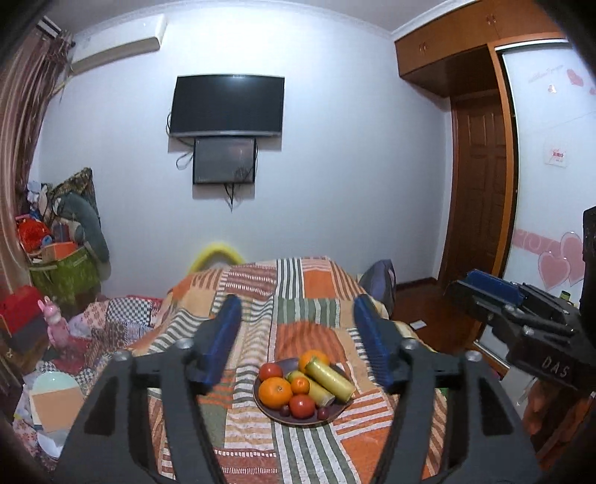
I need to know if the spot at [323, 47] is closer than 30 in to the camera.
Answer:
No
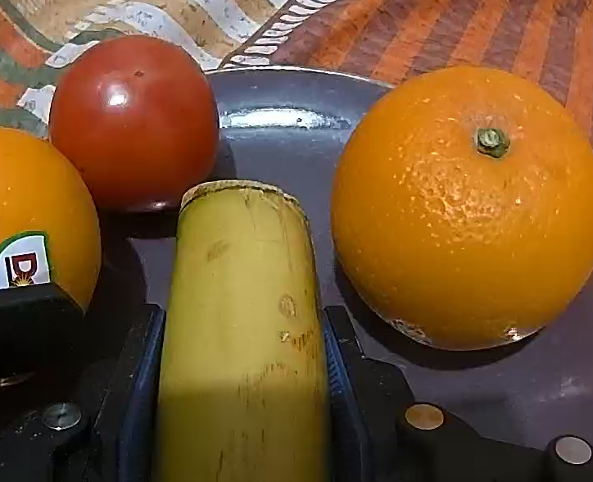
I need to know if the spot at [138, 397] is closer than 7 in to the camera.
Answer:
Yes
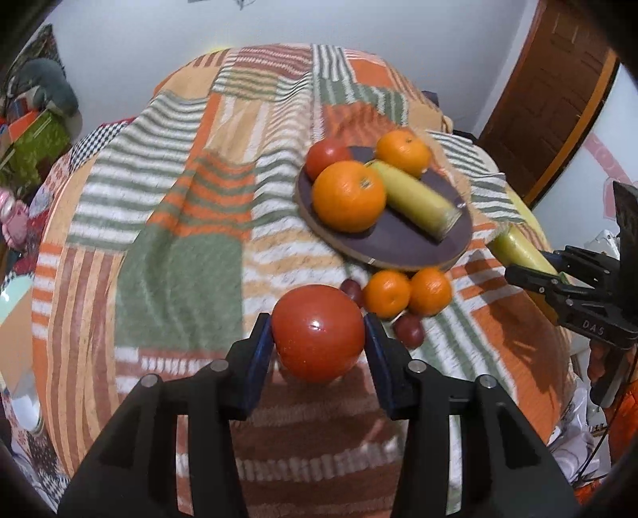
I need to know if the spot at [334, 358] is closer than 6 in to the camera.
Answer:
Yes
